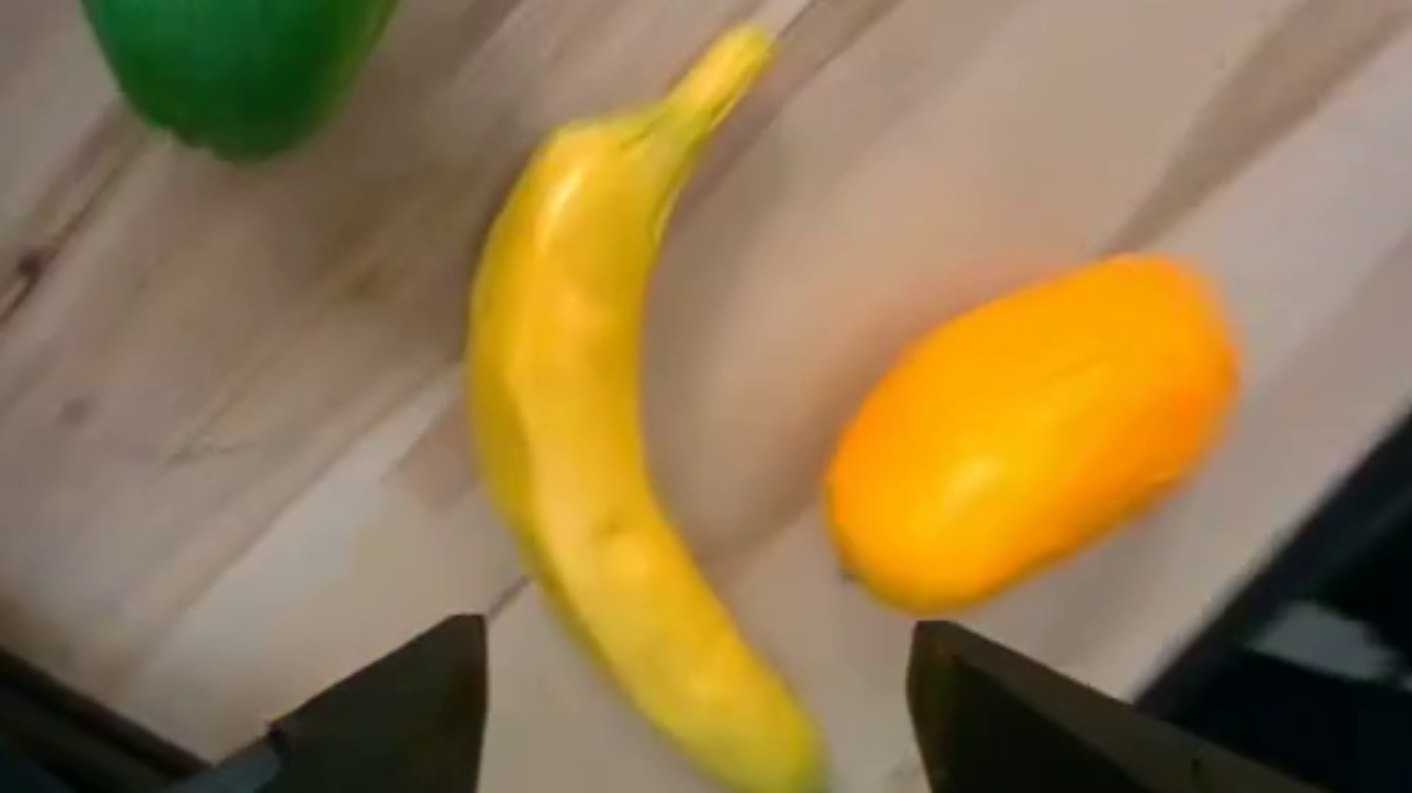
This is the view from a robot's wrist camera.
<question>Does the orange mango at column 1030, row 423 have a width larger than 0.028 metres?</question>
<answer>yes</answer>
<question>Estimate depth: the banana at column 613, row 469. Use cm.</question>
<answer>about 19.9 centimetres</answer>
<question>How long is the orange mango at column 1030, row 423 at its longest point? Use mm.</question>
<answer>about 99 millimetres</answer>
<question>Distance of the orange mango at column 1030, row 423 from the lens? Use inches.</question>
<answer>about 7.9 inches</answer>
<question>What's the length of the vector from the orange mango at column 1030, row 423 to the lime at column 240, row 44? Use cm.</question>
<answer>about 16.8 centimetres</answer>
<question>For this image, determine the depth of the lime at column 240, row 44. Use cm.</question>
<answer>about 14.9 centimetres</answer>
